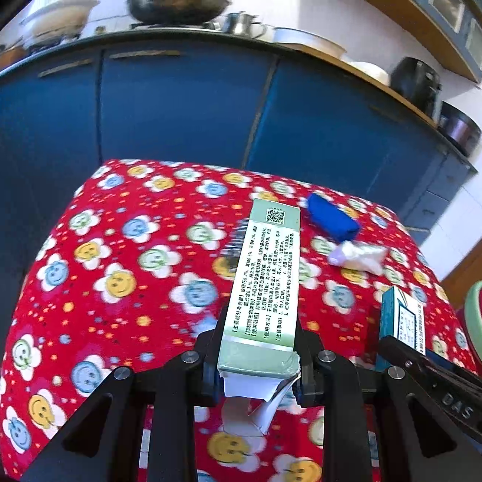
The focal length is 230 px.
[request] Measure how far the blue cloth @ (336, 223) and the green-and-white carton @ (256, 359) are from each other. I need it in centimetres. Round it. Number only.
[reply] 24
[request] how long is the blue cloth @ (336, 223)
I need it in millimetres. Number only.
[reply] 77
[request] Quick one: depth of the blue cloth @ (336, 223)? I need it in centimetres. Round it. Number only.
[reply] 27
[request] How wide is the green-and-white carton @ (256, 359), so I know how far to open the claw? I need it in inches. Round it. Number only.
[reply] 1
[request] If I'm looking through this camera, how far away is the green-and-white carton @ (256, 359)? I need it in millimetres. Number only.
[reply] 70
